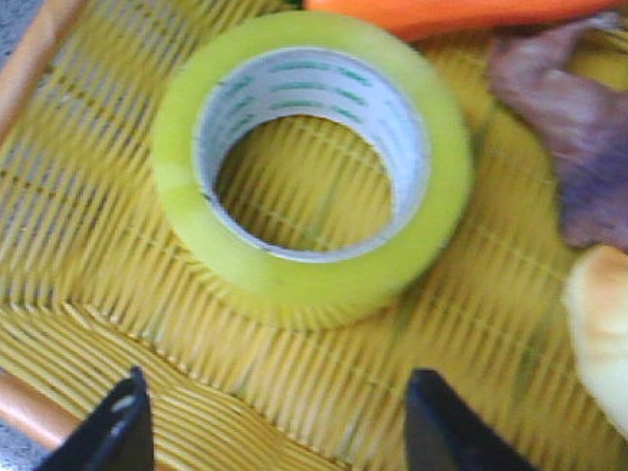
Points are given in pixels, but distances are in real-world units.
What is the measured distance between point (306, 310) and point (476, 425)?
0.145 m

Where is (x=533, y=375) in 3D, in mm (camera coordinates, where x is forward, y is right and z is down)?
(273, 83, 53)

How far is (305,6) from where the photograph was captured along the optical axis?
0.966ft

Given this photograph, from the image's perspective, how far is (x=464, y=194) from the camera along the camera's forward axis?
245 millimetres

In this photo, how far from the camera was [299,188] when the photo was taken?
0.968ft

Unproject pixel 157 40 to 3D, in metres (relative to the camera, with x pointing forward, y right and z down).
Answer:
(0.288, -0.065, -0.080)

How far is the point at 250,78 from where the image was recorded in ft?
0.860

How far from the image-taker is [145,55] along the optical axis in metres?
0.283

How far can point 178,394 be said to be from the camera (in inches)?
9.64

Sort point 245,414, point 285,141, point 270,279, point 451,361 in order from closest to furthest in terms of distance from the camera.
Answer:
point 270,279 → point 245,414 → point 451,361 → point 285,141

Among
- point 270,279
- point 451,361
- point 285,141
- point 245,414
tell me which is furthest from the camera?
point 285,141

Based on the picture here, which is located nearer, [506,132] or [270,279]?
[270,279]

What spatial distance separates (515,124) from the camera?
1.006 ft

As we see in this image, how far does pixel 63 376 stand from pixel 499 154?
0.638 feet

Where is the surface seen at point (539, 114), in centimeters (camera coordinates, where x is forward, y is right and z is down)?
(28.3, 8.8, -4.8)

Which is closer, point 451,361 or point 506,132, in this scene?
point 451,361

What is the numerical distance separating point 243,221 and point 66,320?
3.15 inches

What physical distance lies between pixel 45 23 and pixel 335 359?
0.162 meters

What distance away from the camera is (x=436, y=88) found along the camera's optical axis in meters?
0.257

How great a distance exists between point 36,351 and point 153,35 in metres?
0.135

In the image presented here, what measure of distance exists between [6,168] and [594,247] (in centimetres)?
22.1

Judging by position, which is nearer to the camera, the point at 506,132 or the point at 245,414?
the point at 245,414

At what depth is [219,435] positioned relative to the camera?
229mm
